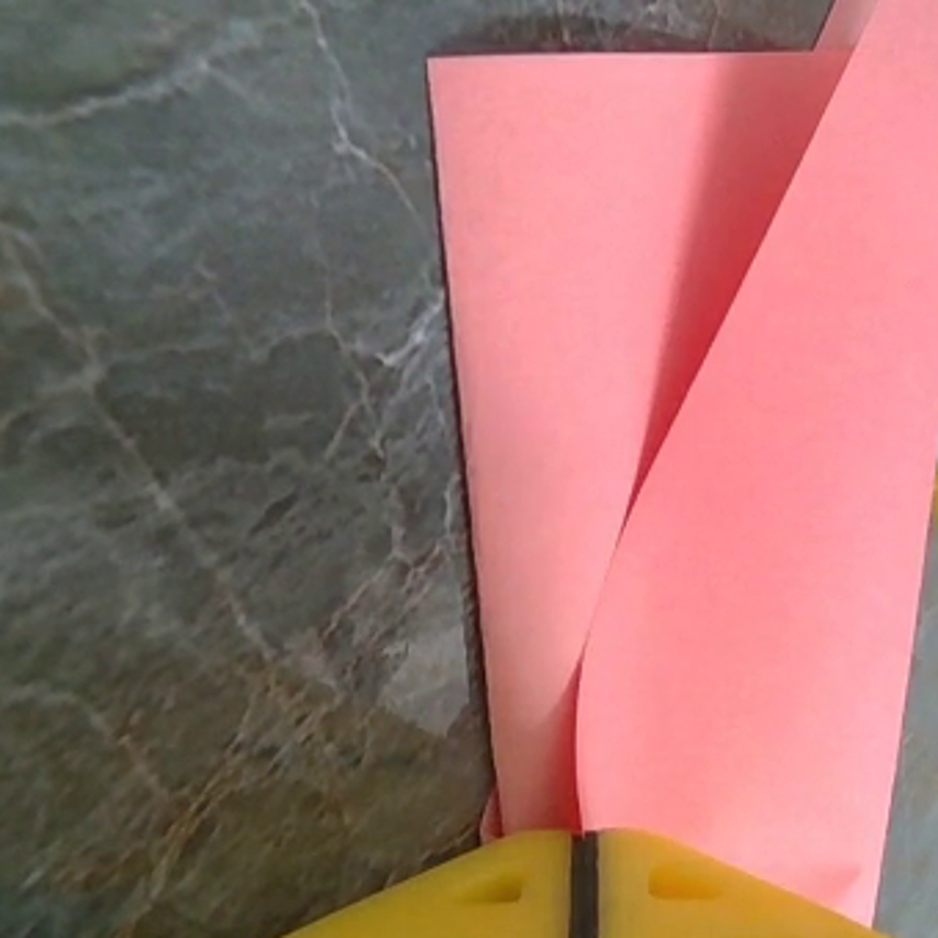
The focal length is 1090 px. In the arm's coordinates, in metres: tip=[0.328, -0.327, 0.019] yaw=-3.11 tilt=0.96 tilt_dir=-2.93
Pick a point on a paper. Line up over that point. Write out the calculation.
Paper: pixel (707, 246)
Spot straight below the gripper: (528, 862)
Error right in the picture ≈ 0.020 m
Error up in the picture ≈ 0.052 m
Picture right, in the arm's axes = (cos(yaw), sin(yaw)) = (cos(-3.11), sin(-3.11)) = (-1.000, -0.032)
Picture up, in the arm's axes = (-sin(yaw), cos(yaw)) = (0.032, -1.000)
Move = error right × picture right + error up × picture up = 0.020 × (-1.000, -0.032) + 0.052 × (0.032, -1.000) = (-0.018, -0.053) m
New position = tip + move = (0.328, -0.327) + (-0.018, -0.053) = (0.310, -0.380) m
Distance to move = √((-0.018)² + (-0.053)²) = 0.056 m
Lined up already (within 0.02 m)? 0.056 ≥ 0.02, so no
